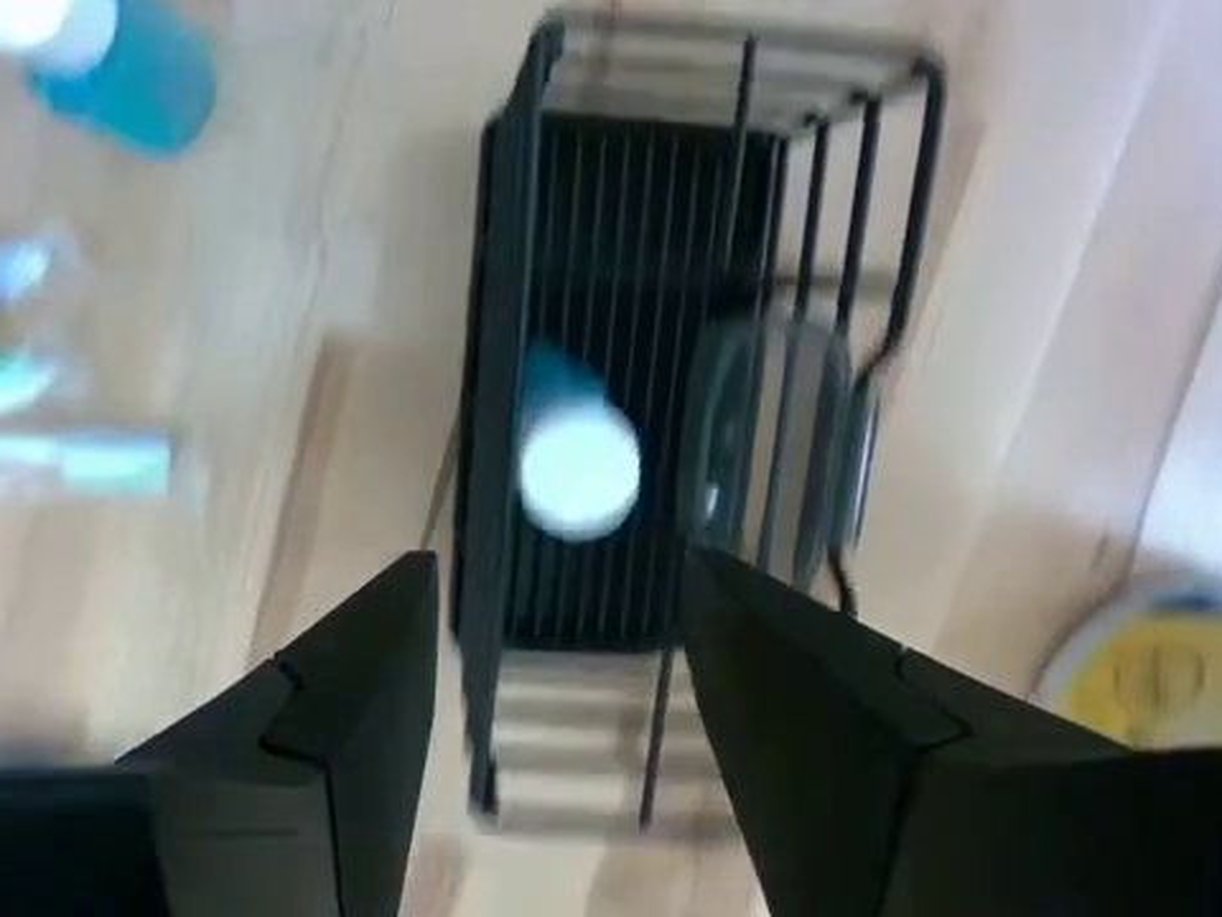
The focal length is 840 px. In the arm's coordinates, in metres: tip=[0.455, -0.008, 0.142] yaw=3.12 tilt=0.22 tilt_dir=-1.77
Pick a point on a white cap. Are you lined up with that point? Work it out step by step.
White cap: pixel (574, 469)
Spot straight below the gripper: (546, 517)
Offset right in the picture ~ 0.006 m
Offset up in the picture ~ 0.009 m
Picture right, in the arm's axes = (cos(yaw), sin(yaw)) = (cos(3.12), sin(3.12)) = (-1.000, 0.022)
Picture up, in the arm's axes = (-sin(yaw), cos(yaw)) = (-0.022, -1.000)
Move = offset right * picture right + offset up * picture up = 0.006 * (-1.000, 0.022) + 0.009 * (-0.022, -1.000) = (-0.006, -0.009) m
Goal = tip + move = (0.455, -0.008) + (-0.006, -0.009) = (0.449, -0.017) m
Length of the move = sqrt((-0.006)**2 + (-0.009)**2) = 0.011 m
Lined up (within 0.02 m)? 0.011 < 0.02, so yes
